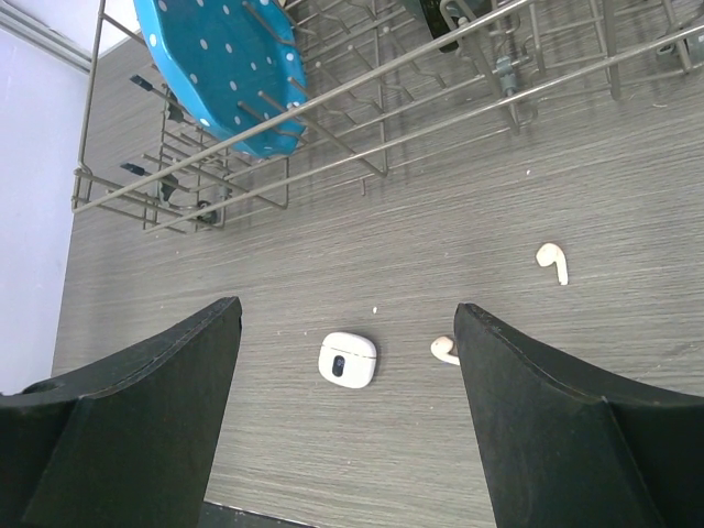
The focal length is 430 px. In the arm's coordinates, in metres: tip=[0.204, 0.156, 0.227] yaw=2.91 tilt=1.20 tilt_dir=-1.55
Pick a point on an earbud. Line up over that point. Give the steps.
Earbud: at (548, 255)
Going straight down, the gripper lands at: (505, 347)
Gap right in the picture ≈ 0.038 m
Gap up in the picture ≈ 0.064 m
Picture right, in the arm's axes = (cos(yaw), sin(yaw)) = (cos(2.91), sin(2.91)) = (-0.973, 0.230)
Picture up, in the arm's axes = (-sin(yaw), cos(yaw)) = (-0.230, -0.973)
Move = gap right × picture right + gap up × picture up = 0.038 × (-0.973, 0.230) + 0.064 × (-0.230, -0.973) = (-0.052, -0.054) m
New position = tip + move = (0.204, 0.156) + (-0.052, -0.054) = (0.152, 0.102) m
Length of the move = √((-0.052)² + (-0.054)²) = 0.075 m
Already lined up (within 0.02 m)? 0.075 ≥ 0.02, so no
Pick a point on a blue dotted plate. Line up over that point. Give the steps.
Blue dotted plate: at (216, 55)
Going straight down, the gripper lands at: (505, 347)
Gap right in the picture ≈ -0.156 m
Gap up in the picture ≈ 0.214 m
Picture right, in the arm's axes = (cos(yaw), sin(yaw)) = (cos(2.91), sin(2.91)) = (-0.973, 0.230)
Picture up, in the arm's axes = (-sin(yaw), cos(yaw)) = (-0.230, -0.973)
Move = gap right × picture right + gap up × picture up = -0.156 × (-0.973, 0.230) + 0.214 × (-0.230, -0.973) = (0.103, -0.244) m
New position = tip + move = (0.204, 0.156) + (0.103, -0.244) = (0.307, -0.088) m
Length of the move = √(0.103² + (-0.244)²) = 0.265 m
Already lined up (within 0.02 m)? 0.265 ≥ 0.02, so no
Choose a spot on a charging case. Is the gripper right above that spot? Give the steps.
Charging case: at (348, 354)
Going straight down, the gripper lands at: (505, 347)
Gap right in the picture ≈ -0.125 m
Gap up in the picture ≈ -0.004 m
Picture right, in the arm's axes = (cos(yaw), sin(yaw)) = (cos(2.91), sin(2.91)) = (-0.973, 0.230)
Picture up, in the arm's axes = (-sin(yaw), cos(yaw)) = (-0.230, -0.973)
Move = gap right × picture right + gap up × picture up = -0.125 × (-0.973, 0.230) + (-0.004) × (-0.230, -0.973) = (0.123, -0.025) m
New position = tip + move = (0.204, 0.156) + (0.123, -0.025) = (0.327, 0.131) m
Length of the move = √(0.123² + (-0.025)²) = 0.126 m
Lined up (within 0.02 m)? 0.126 ≥ 0.02, so no
